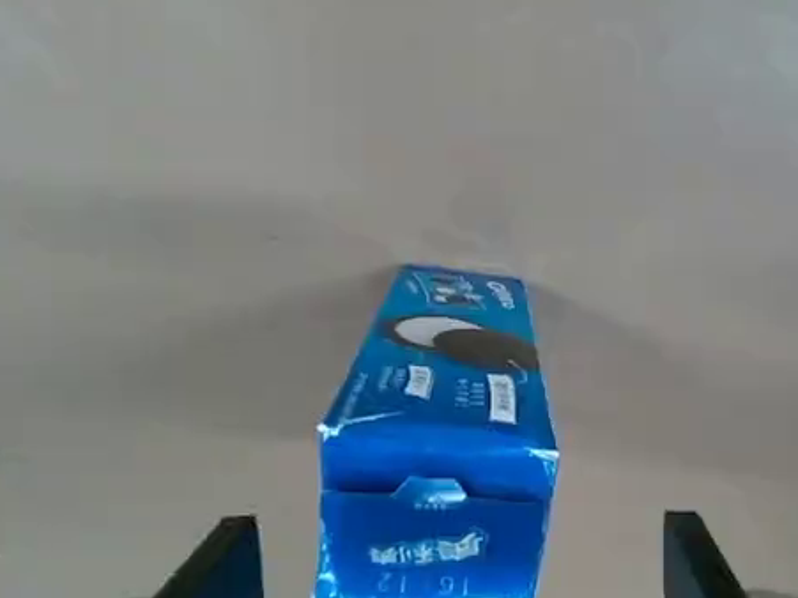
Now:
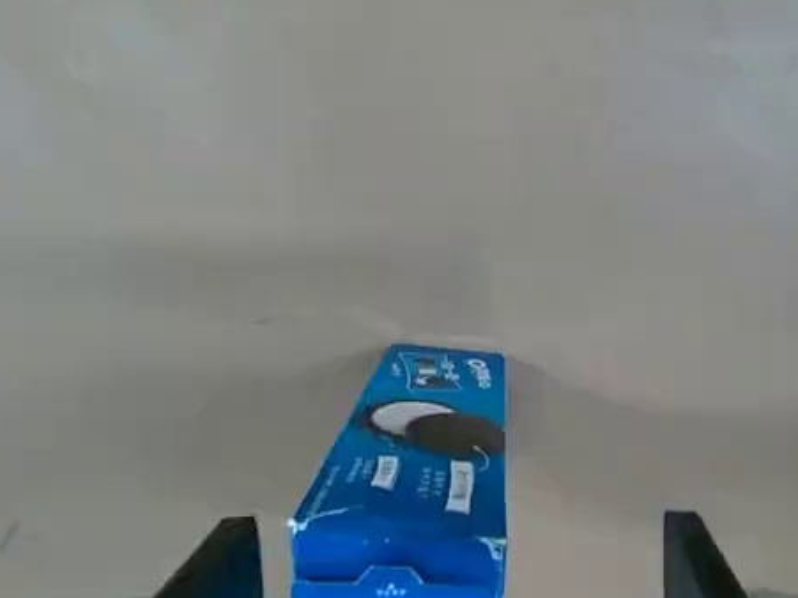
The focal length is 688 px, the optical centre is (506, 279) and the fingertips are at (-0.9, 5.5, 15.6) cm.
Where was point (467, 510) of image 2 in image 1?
[513, 420]
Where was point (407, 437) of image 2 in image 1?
[437, 349]
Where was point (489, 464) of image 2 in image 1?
[527, 378]
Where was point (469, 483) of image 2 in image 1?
[511, 395]
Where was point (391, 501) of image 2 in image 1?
[429, 410]
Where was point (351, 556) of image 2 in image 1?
[386, 466]
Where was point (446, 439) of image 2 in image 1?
[478, 353]
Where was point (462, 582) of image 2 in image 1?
[510, 496]
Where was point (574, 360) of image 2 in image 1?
[596, 287]
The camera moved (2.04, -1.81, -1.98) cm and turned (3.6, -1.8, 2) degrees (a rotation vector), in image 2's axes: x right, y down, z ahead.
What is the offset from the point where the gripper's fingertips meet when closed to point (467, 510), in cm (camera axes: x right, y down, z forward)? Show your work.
Same point in image 1: (513, 420)
Lens distortion: small
Without the rotation = (513, 420) rotated by (-3.6, 1.8, -2) degrees = (541, 465)
Shift in x = 541 - 467 = 74 px
Pixels from centre = 541 - 506 = 35 px
Depth = (focal length × move right - pixels from centre × move ahead) / shift = (688 × 2.04 - 35 × (-1.98)) / 74 = (1403.52 - (-69.3)) / 74 = 1472.82 / 74 = 19.9 cm
Right of the camera = (x - centre x) × depth / focal length = (467 - 506) × 19.9 / 688 = -1.1 cm
Down from the camera = (y - centre y) × depth / focal length = (510 - 279) × 19.9 / 688 = 6.7 cm
Offset = (right, down, depth) - fingertips = (-1.1, 6.7, 19.9) - (-0.9, 5.5, 15.6) = (-0.2, 1.2, 4.3) cm
Would closing now pinch that exact spot? no
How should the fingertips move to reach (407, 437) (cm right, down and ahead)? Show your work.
Same point in image 1: (437, 349)
Lens distortion: small
Without the rotation = (437, 349) rotated by (-3.6, 1.8, -2) degrees = (462, 395)
Shift in x = 462 - 407 = 55 px
Pixels from centre = 462 - 506 = -44 px
Depth = (focal length × move right - pixels from centre × move ahead) / shift = (688 × 2.04 - (-44) × (-1.98)) / 55 = (1403.52 - 87.12) / 55 = 1316.4 / 55 = 23.9 cm
Right of the camera = (x - centre x) × depth / focal length = (407 - 506) × 23.9 / 688 = -3.4 cm
Down from the camera = (y - centre y) × depth / focal length = (437 - 279) × 23.9 / 688 = 5.5 cm
Offset = (right, down, depth) - fingertips = (-3.4, 5.5, 23.9) - (-0.9, 5.5, 15.6) = (-2.5, 0.0, 8.3) cm
Would closing now pinch that exact spot? no
